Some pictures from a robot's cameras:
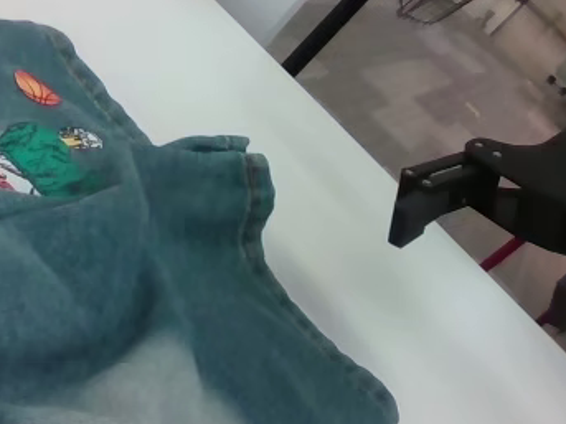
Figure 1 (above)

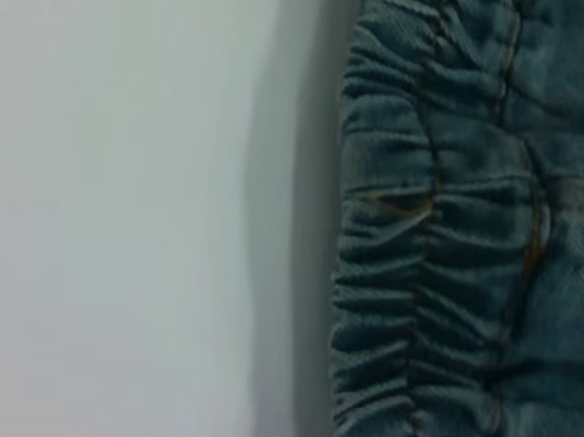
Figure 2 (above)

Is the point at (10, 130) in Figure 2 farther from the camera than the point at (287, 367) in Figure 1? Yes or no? No.
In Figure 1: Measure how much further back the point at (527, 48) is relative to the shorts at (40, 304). ~4.554 metres.
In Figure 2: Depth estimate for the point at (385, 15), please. ~0.236 metres.
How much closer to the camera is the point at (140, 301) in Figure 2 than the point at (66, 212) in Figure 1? 0.192 metres.
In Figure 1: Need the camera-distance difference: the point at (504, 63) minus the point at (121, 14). ~4.303 metres.
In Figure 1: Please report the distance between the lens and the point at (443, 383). ~0.635 metres.
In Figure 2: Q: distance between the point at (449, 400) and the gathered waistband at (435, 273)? ~0.029 metres.
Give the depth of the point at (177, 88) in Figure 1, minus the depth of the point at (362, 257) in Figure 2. 0.458 metres.
